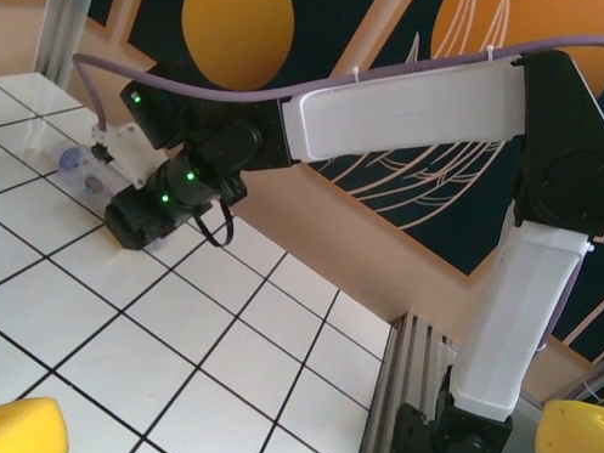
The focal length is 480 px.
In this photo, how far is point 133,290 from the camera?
0.53 m

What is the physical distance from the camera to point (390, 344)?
0.71 meters

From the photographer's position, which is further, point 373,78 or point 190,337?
point 190,337

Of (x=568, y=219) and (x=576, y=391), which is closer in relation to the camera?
(x=568, y=219)

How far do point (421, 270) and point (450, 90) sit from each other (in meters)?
0.46

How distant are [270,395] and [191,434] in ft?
0.36

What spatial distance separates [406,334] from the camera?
0.75 metres

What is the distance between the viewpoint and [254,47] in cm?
72.1

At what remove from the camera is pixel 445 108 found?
1.188 feet

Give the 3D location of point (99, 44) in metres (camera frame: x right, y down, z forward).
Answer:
(-0.330, -0.296, 0.784)

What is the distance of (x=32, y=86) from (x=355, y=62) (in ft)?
1.61

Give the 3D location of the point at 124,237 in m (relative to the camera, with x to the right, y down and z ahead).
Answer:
(-0.197, 0.012, 0.531)

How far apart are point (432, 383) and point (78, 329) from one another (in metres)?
0.48

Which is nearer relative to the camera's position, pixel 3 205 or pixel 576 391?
pixel 3 205

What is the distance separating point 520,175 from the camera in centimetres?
38.7

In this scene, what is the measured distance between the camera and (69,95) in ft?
2.71

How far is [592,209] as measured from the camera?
1.156ft
